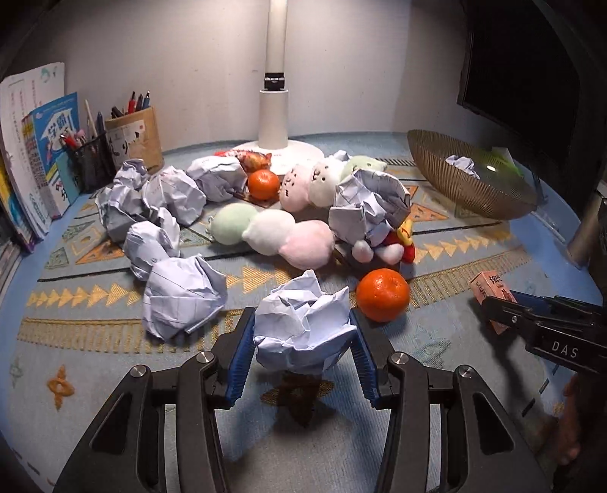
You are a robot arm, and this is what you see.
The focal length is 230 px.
Q1. Does the camera see point <160, 421> from a shorter distance than point <231, 114>? Write 1 for yes and 0 for no.
A1. 1

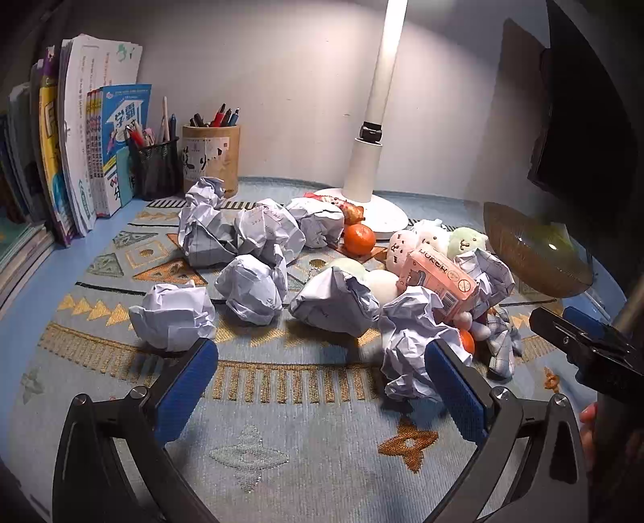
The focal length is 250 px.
Q2. Does the camera see point <357, 59> from a shorter distance than point <250, 213>? Write 1 for yes and 0 for no.
A2. 0

